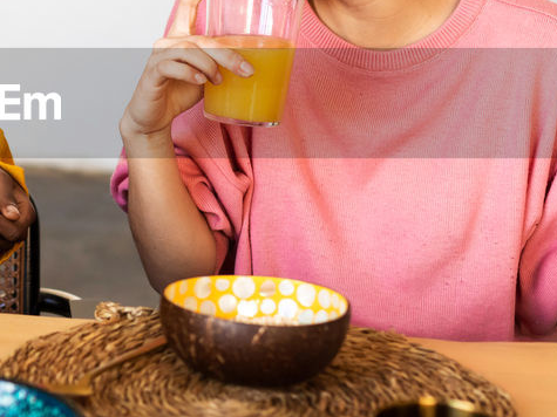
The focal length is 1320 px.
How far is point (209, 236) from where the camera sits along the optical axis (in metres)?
1.75

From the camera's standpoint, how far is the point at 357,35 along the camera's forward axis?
71.6 inches

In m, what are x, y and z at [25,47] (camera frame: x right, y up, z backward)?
(-0.84, 0.53, -4.32)

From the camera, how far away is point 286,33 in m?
1.56

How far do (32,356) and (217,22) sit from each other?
0.52 m

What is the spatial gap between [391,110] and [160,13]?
262cm

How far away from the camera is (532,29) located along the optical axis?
5.89 ft

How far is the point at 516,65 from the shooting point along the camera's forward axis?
1.79 m

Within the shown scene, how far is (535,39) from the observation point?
1.80m

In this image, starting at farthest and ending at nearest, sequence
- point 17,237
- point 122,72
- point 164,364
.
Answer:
point 122,72, point 17,237, point 164,364

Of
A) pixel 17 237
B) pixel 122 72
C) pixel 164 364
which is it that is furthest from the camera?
pixel 122 72

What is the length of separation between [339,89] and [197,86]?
242 mm

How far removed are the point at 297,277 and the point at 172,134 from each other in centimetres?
26

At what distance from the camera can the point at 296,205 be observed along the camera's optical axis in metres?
1.79

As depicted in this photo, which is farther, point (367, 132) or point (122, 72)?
point (122, 72)

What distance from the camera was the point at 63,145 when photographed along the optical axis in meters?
4.53

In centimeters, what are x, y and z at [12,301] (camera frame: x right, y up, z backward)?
(-36, -13, -178)

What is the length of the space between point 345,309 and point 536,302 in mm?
651

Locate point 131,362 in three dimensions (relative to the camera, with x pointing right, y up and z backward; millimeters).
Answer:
(-136, -143, -1232)

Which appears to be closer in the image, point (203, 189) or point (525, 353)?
point (525, 353)

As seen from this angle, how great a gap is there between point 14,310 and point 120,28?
262cm

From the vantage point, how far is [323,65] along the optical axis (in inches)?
71.6

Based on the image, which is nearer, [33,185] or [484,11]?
[484,11]
